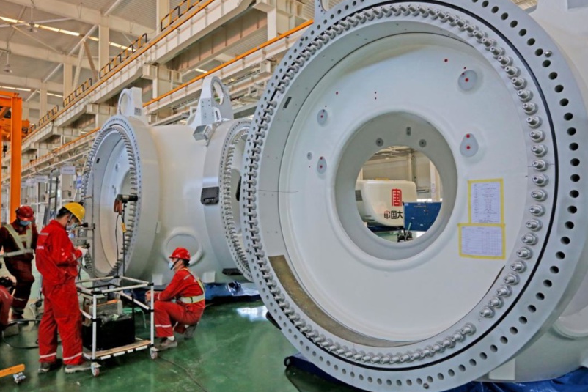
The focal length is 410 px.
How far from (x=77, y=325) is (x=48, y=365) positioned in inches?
13.1

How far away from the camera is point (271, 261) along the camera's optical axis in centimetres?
232

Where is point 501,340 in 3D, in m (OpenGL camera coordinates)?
(0.70, -0.49, -1.41)

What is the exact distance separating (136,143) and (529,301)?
4133 mm

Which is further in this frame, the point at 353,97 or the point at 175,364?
the point at 175,364

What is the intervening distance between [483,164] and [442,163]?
86 cm

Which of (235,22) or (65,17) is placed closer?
(235,22)

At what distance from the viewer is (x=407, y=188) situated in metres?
14.3

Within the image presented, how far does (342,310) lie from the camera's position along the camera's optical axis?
2185 mm

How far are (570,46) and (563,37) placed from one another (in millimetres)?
50

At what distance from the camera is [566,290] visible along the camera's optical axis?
129 centimetres

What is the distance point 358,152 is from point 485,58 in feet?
3.37

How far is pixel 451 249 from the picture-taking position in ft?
5.98

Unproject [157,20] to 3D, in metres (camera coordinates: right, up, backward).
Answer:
(-3.13, 4.04, -9.43)

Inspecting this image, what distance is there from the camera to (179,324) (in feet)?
12.0

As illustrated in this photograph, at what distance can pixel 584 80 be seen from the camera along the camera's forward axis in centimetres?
147

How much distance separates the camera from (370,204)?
43.0 ft

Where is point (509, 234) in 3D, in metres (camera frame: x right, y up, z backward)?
(0.86, -0.15, -1.66)

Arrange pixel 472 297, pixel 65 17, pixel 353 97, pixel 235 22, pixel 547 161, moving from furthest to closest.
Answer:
pixel 65 17 → pixel 235 22 → pixel 353 97 → pixel 472 297 → pixel 547 161

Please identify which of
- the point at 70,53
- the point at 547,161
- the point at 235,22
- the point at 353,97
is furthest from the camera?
the point at 70,53

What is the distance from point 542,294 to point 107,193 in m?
5.42

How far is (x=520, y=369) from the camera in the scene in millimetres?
1911

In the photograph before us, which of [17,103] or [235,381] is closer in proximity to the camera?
[235,381]
